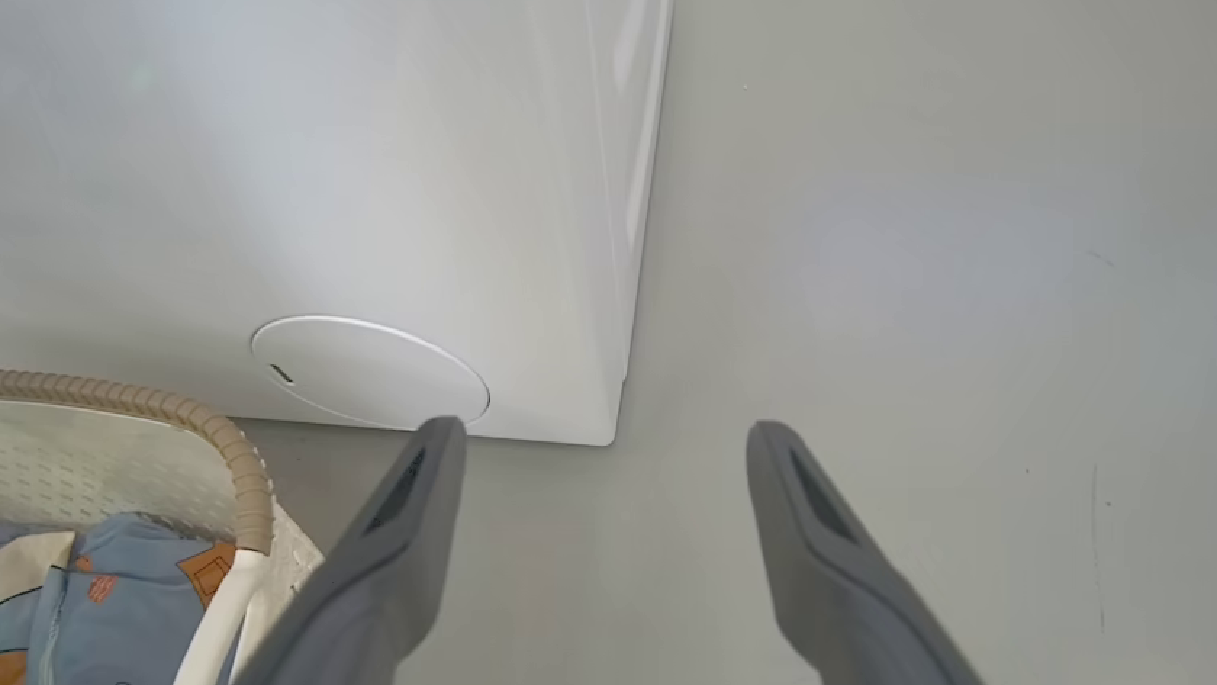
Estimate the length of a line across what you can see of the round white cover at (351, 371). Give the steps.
Real span: about 10.7 cm
Edges: (251, 353), (489, 397)
Apparent span = sqrt((489 - 251)^2 + (397 - 353)^2) = 242 px
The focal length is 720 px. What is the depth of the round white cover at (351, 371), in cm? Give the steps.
Distance = focal length * real span / apparent span = 720 * 10.7 / 242 = 31.8 cm
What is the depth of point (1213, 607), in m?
0.297
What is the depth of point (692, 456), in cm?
36.2
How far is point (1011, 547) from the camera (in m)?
0.321
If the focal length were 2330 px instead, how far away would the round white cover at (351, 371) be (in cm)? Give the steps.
Distance = focal length * real span / apparent span = 2330 * 10.7 / 242 = 103.0 cm
